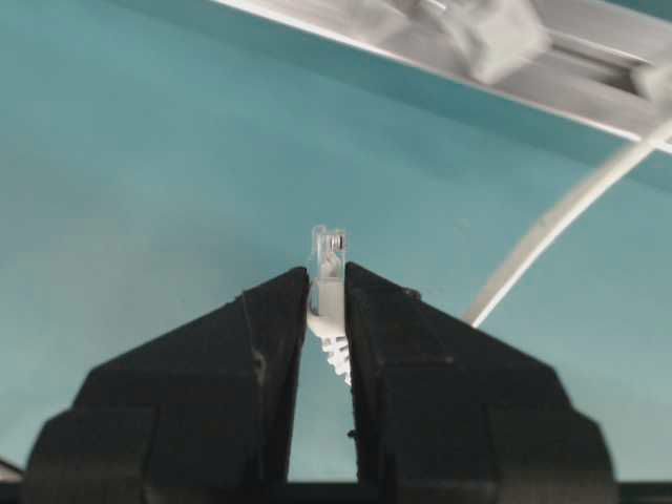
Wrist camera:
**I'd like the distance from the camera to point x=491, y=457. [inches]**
2.8 inches

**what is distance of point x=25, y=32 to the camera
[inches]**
9.6 inches

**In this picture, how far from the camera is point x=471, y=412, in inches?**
3.1 inches

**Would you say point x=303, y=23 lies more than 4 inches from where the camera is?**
Yes

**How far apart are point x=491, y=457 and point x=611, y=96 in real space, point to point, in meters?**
0.132 meters

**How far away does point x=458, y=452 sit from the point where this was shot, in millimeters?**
73 millimeters

